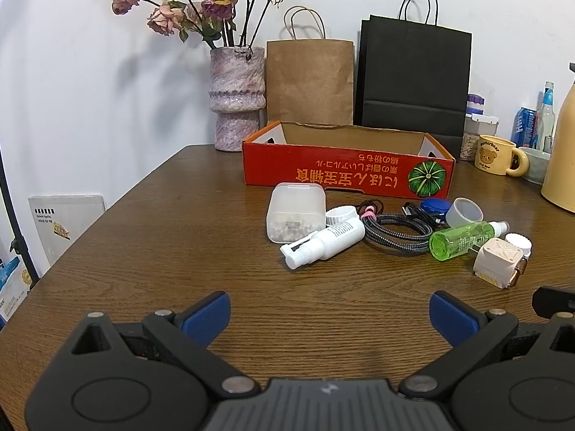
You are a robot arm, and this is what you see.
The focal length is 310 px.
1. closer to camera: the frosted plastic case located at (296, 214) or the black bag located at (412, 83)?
The frosted plastic case.
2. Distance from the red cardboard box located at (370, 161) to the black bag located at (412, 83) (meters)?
0.31 m.
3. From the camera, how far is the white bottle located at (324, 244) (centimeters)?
30 cm.
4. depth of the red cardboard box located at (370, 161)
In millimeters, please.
457 mm.
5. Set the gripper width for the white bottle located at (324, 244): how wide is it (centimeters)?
3 cm.
